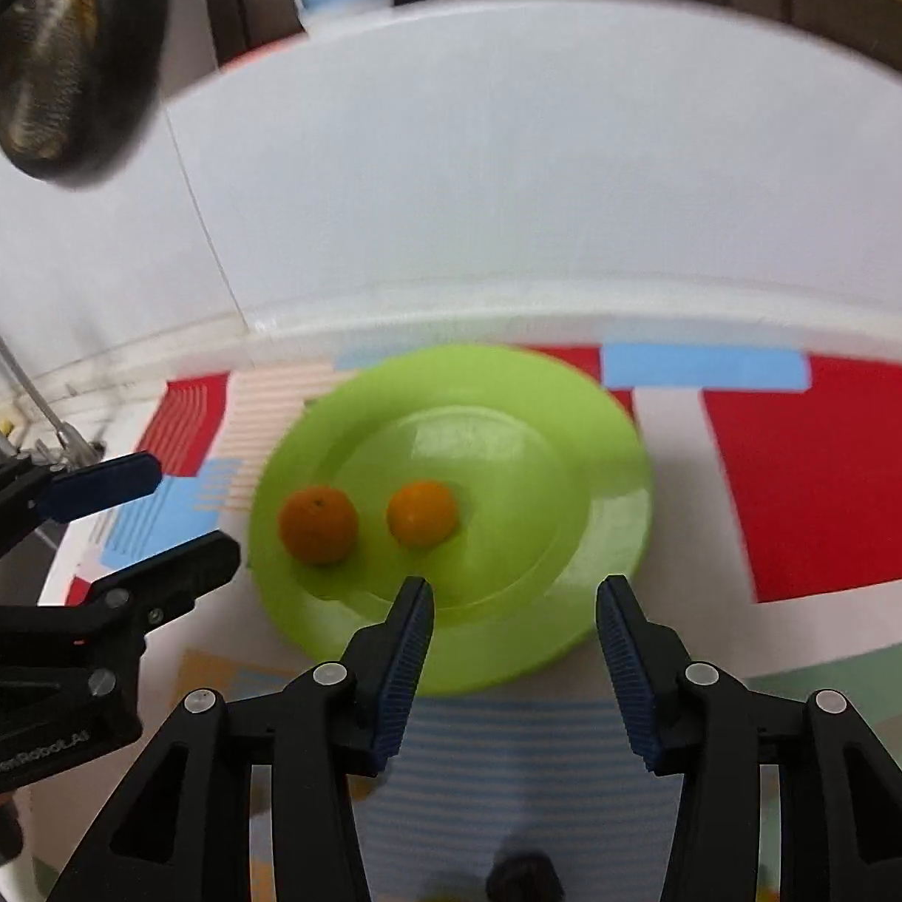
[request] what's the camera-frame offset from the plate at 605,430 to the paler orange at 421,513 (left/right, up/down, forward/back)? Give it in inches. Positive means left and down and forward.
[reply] +3.6, +1.6, -1.6
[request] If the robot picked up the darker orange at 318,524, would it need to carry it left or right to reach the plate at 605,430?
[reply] right
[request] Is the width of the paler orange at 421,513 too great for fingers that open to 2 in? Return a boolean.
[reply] false
